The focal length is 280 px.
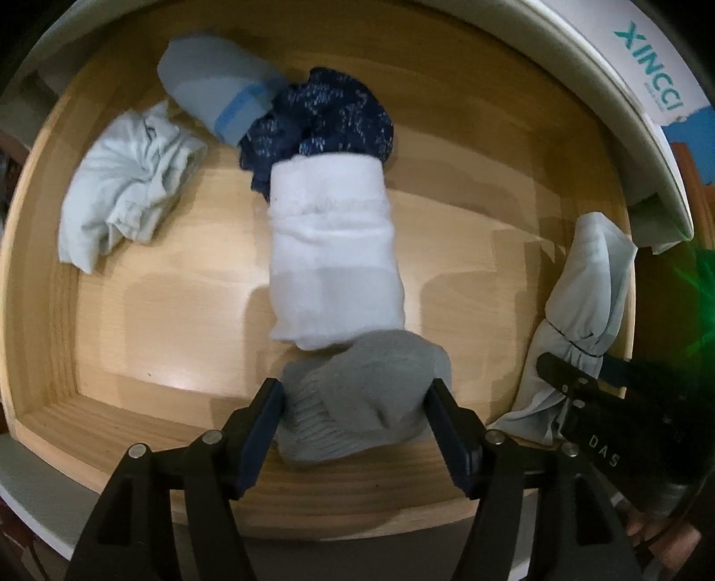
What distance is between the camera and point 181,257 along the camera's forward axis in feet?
0.44

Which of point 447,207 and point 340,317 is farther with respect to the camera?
point 447,207

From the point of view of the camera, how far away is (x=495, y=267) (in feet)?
0.58

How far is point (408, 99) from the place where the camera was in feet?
0.54

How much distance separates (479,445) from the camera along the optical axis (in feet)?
0.23

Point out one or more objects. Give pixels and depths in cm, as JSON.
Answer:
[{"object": "grey roll", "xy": [367, 398], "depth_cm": 10.3}, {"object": "wooden drawer", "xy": [188, 313], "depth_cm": 13.4}]

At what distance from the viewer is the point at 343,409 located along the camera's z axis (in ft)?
0.34

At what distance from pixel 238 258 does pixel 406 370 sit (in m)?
0.11

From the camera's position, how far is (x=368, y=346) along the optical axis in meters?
0.11

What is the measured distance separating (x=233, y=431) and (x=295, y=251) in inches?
3.05

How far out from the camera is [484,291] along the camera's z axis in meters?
0.18

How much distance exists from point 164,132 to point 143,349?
0.418ft

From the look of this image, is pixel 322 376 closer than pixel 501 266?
Yes

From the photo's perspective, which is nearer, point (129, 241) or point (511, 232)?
point (129, 241)

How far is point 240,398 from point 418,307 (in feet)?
0.39

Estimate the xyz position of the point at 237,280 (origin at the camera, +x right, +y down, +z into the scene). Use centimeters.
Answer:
(-6.3, -1.5, 14.1)

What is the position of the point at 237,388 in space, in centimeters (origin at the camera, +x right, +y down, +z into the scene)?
(-6.5, 4.6, 14.0)

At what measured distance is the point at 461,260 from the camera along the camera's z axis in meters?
0.17
